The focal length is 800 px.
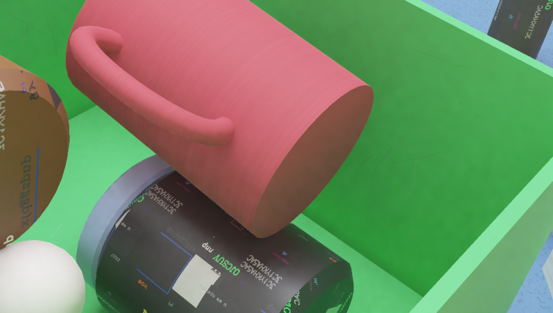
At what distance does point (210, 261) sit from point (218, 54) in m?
0.091

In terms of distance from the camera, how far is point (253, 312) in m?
0.336

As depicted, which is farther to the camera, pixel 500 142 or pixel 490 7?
pixel 490 7

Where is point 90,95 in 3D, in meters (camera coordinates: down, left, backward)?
(-0.027, 0.084, -0.361)

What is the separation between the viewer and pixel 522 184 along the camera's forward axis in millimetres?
380

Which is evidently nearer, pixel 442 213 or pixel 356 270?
pixel 442 213

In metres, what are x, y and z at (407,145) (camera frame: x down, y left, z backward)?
(-0.006, -0.068, -0.415)

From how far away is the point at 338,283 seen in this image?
0.359 metres

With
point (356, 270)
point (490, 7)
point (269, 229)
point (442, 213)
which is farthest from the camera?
point (490, 7)

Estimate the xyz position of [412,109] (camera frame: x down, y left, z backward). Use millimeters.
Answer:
(-24, -68, -402)

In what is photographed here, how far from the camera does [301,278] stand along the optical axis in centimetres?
34.4

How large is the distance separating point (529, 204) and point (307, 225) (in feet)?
0.727

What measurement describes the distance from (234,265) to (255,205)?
0.042 m

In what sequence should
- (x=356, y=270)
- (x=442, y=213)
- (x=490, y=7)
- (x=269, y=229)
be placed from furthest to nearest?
(x=490, y=7), (x=356, y=270), (x=442, y=213), (x=269, y=229)

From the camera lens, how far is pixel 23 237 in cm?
45.2

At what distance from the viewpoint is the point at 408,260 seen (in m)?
0.454

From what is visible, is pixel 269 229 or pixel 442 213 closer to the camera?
pixel 269 229

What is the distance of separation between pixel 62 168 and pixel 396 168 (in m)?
0.183

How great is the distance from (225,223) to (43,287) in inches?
3.48

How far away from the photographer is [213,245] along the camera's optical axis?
0.354 meters

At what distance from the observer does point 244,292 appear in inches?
13.42

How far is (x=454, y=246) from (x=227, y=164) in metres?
0.163

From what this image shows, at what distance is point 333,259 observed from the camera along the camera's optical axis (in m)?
0.362
